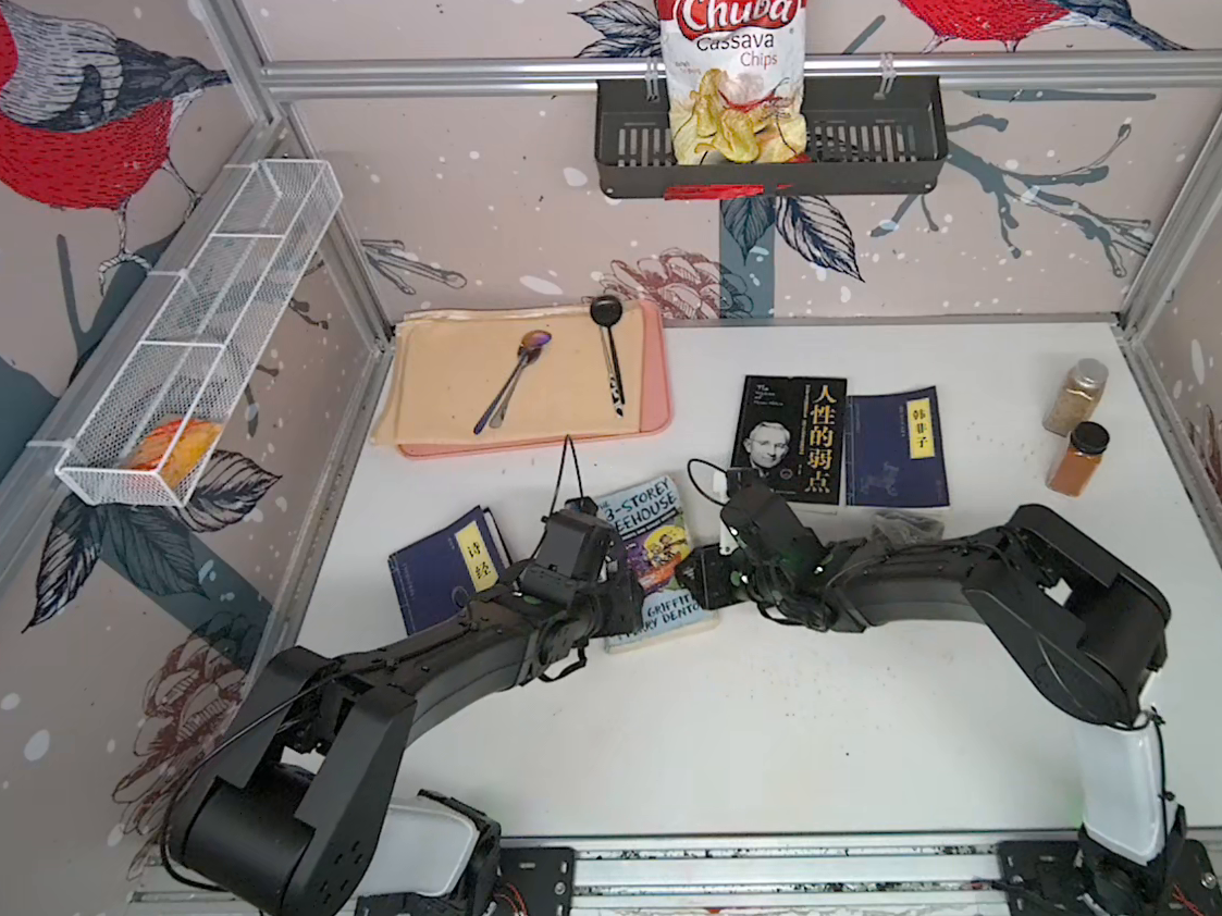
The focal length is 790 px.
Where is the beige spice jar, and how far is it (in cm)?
(1076, 396), 103.4 cm
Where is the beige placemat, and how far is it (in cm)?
(501, 373), 116.8 cm
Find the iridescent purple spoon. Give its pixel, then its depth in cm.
(532, 342), 120.5 cm
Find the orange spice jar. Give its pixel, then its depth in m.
(1073, 471), 0.995 m
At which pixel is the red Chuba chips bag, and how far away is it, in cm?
(731, 13), 83.0 cm
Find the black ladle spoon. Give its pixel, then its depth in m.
(606, 311), 1.230 m
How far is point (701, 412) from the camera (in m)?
1.116
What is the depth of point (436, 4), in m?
0.911
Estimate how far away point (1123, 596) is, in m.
0.544
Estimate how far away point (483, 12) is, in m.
0.919
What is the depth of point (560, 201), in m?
1.112
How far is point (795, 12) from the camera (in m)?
0.829
